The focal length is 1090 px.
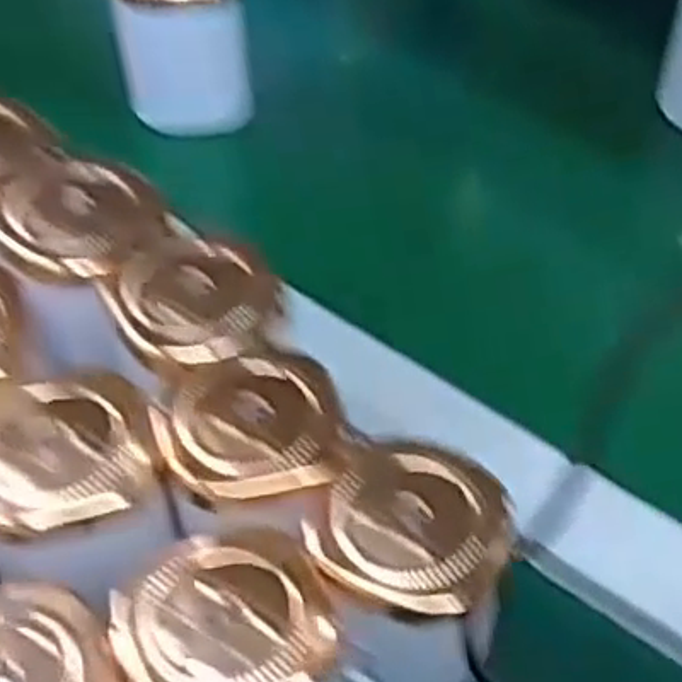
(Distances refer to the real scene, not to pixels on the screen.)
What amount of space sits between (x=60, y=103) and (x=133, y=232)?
241 mm

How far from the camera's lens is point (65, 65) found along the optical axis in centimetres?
61.8

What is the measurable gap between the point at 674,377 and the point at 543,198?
0.479 ft

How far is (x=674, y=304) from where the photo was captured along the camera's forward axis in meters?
0.692

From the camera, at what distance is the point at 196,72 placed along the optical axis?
51.5 centimetres

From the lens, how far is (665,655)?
352 millimetres

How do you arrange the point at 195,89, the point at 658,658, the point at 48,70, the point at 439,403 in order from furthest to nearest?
the point at 48,70 > the point at 195,89 > the point at 439,403 > the point at 658,658

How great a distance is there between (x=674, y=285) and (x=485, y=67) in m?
0.183

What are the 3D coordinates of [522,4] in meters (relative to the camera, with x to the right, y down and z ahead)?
(0.111, -0.204, 0.668)

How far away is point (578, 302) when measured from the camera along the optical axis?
70.4cm

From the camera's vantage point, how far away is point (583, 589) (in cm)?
36.2

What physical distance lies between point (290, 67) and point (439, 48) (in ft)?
0.298

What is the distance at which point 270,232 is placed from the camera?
0.681 meters

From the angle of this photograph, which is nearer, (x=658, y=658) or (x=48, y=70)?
(x=658, y=658)

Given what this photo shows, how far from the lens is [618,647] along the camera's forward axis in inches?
14.06

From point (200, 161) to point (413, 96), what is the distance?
0.136 m

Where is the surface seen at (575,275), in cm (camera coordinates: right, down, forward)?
(15.3, -4.3, 70.2)

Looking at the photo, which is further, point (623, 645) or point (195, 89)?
point (195, 89)

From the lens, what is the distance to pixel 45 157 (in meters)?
0.418

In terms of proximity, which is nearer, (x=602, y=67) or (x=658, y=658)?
(x=658, y=658)

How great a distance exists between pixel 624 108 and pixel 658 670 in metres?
0.416

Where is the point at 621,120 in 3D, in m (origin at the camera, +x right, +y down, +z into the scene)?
(0.176, -0.138, 0.675)

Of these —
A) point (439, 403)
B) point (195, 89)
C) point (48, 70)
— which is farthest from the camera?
point (48, 70)
